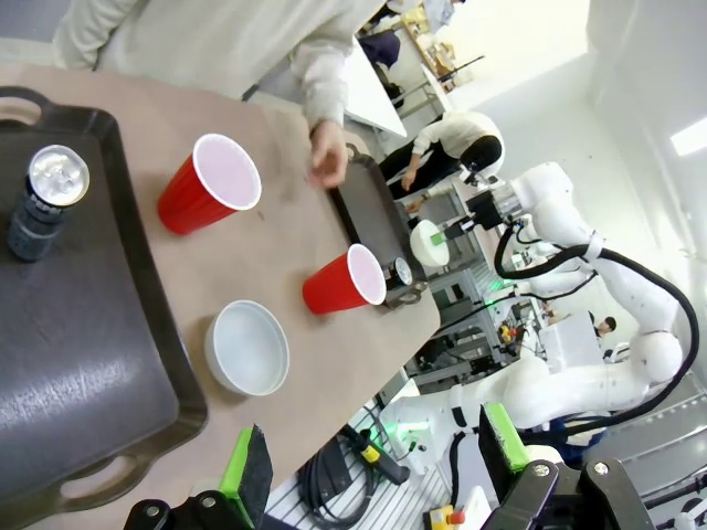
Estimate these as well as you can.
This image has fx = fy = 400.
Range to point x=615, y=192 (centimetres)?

345.4 centimetres, roughly.

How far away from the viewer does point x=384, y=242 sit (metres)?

Looks like 0.926 metres.

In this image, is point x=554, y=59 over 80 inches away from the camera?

Yes.

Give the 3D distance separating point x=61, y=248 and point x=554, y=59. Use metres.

4.111 metres or so.

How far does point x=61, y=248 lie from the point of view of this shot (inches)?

It's about 11.7 inches away.

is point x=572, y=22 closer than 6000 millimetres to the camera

Yes.

